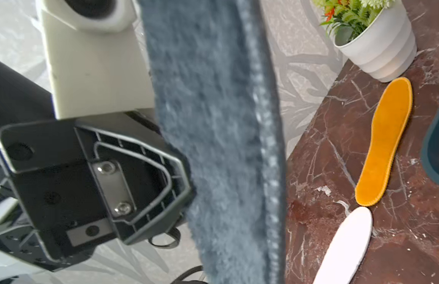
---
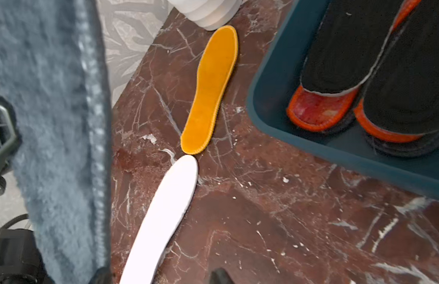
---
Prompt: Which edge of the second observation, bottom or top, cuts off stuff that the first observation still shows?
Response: Top

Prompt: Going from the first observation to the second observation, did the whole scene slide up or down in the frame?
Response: Up

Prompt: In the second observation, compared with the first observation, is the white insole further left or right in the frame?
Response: Left

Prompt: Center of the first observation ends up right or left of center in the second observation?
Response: Left

